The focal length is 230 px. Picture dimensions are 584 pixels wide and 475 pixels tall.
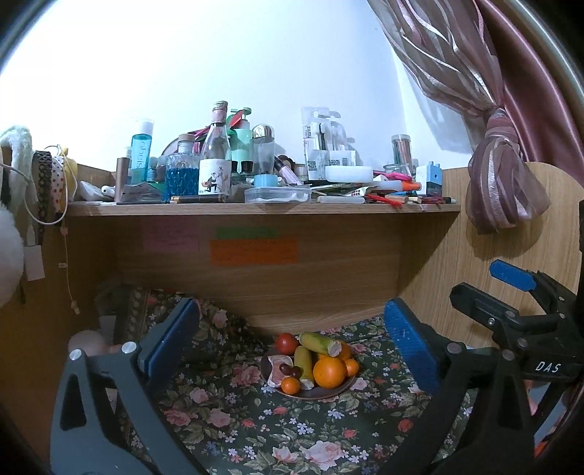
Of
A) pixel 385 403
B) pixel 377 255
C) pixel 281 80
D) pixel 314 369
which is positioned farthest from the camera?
pixel 377 255

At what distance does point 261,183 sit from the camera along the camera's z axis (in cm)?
30.5

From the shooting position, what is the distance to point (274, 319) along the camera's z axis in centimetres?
55.3

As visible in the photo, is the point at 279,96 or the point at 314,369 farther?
the point at 279,96

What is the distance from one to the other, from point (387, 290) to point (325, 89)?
0.611 meters

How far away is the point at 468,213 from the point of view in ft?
0.998

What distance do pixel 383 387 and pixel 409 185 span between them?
0.398 m

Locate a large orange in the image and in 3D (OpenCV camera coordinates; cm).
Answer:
[330, 371], at (6.6, 23.7, 33.6)

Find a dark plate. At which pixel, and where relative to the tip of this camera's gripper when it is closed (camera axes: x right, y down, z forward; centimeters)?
[321, 392], offset (5.3, 24.8, 20.1)

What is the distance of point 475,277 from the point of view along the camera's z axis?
1.132 ft

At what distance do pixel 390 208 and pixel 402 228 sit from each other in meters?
0.306

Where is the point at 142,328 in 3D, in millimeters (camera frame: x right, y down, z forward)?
(-286, 178, 331)

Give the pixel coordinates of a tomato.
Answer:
(286, 343)

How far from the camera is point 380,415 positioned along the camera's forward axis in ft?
0.848

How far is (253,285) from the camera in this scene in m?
0.532

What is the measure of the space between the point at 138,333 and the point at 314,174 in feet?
1.575

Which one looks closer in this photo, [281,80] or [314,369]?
[314,369]

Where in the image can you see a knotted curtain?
(503, 174)

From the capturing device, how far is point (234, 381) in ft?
1.185

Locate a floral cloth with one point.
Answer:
[255,430]

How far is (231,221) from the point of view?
50.1cm

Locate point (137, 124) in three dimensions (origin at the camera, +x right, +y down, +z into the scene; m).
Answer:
(-0.299, -0.214, 0.318)
